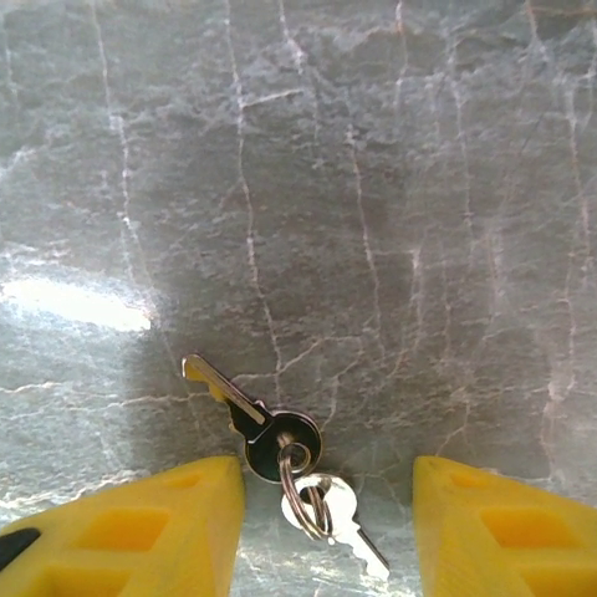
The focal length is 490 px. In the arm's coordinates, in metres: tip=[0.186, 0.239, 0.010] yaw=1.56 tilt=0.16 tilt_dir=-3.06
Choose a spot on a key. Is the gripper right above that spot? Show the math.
Key: pixel (248, 414)
Spot straight below the gripper: (326, 477)
Error right in the image ≈ -0.014 m
Error up in the image ≈ 0.015 m
Image right, in the arm's axes = (cos(yaw), sin(yaw)) = (cos(1.56), sin(1.56)) = (0.011, 1.000)
Image up, in the arm's axes = (-sin(yaw), cos(yaw)) = (-1.000, 0.011)
Move = error right × image right + error up × image up = -0.014 × (0.011, 1.000) + 0.015 × (-1.000, 0.011) = (-0.015, -0.014) m
Goal = tip + move = (0.186, 0.239) + (-0.015, -0.014) = (0.171, 0.225) m
Distance to move = √((-0.015)² + (-0.014)²) = 0.021 m
Lined up (within 0.02 m)? 0.021 ≥ 0.02, so no
